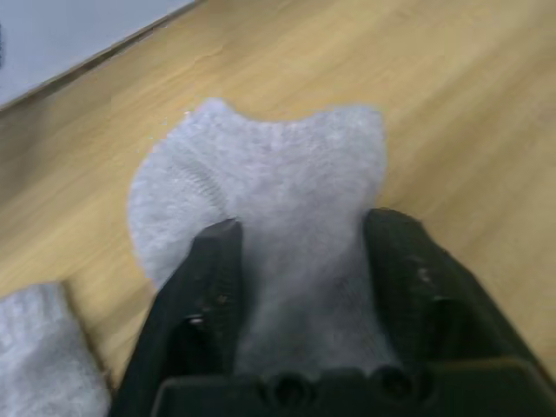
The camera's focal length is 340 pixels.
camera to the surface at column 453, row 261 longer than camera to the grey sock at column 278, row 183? No.
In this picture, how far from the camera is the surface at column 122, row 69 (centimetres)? Roughly 18.1 centimetres from the viewpoint.
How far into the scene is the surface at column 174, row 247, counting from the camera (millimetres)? Around 104 millimetres.
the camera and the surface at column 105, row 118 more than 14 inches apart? No.
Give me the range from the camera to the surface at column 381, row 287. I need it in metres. Depth: 0.078 metres.
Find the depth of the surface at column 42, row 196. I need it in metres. About 0.148 metres from the camera.
